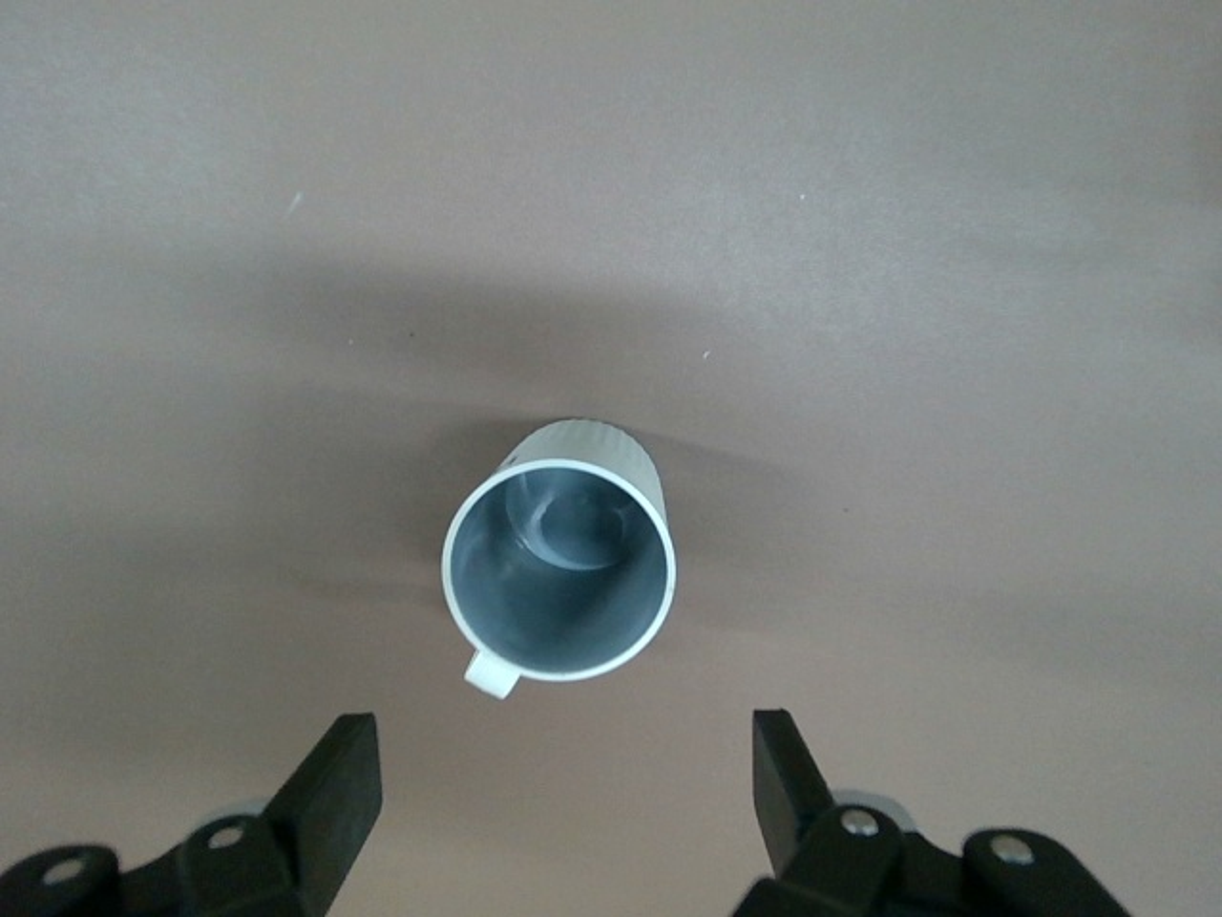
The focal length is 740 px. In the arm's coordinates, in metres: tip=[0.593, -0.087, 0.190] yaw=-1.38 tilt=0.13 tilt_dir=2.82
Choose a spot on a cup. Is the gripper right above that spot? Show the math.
Cup: at (558, 558)
Where the gripper would land: (613, 498)
Offset right in the image ≈ -0.027 m
Offset up in the image ≈ -0.029 m
Image right, in the arm's axes = (cos(yaw), sin(yaw)) = (cos(-1.38), sin(-1.38)) = (0.190, -0.982)
Image up, in the arm's axes = (-sin(yaw), cos(yaw)) = (0.982, 0.190)
Move = offset right * image right + offset up * image up = -0.027 * (0.190, -0.982) + (-0.029) * (0.982, 0.190) = (-0.034, 0.021) m
New position = tip + move = (0.593, -0.087) + (-0.034, 0.021) = (0.559, -0.066) m
Length of the move = sqrt((-0.034)^2 + 0.021^2) = 0.040 m
Lined up (within 0.02 m)? 0.040 >= 0.02, so no
